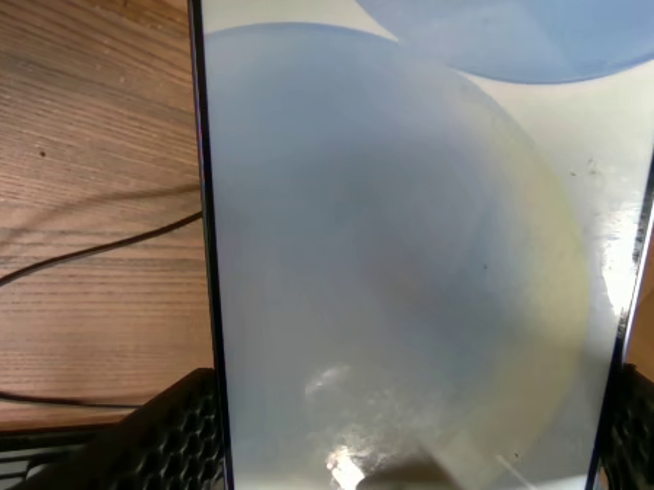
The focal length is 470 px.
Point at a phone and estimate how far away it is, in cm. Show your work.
Pixel: (438, 99)
Opposite edges: (205, 228), (650, 228)
Apparent size = 650 − 205 = 445 px
Actual size ≈ 8.0 cm
Distance = focal length × actual size / apparent size = 470 × 8.0 / 445 = 8.4 cm
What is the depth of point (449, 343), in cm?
9.2
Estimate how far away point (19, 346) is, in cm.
33.6
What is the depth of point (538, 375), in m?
0.10
